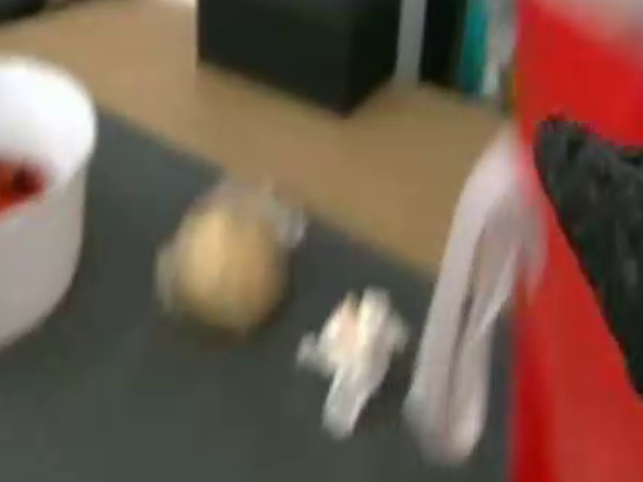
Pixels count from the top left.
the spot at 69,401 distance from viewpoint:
0.490 metres
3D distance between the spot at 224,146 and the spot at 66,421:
0.319 metres
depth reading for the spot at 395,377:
0.541 metres
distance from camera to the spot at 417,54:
1.066 metres
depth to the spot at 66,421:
0.478 metres
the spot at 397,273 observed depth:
0.617 metres
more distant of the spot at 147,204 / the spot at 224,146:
the spot at 224,146
